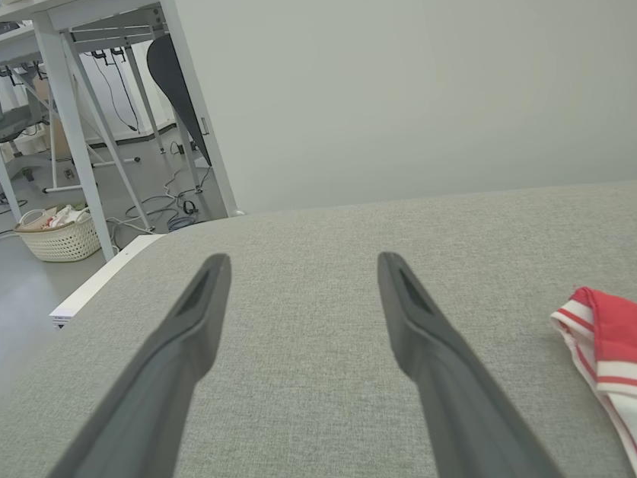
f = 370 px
What's the camera's distance to the surface at (7, 157)? Tell me briefly.
255.5 cm from the camera.
What's the camera's distance to the basket at (58, 234)? Tell me briefly.
129.7 cm from the camera.
What's the camera's distance to the surface at (470, 222)? Tell me briefly.
40.7 cm from the camera.
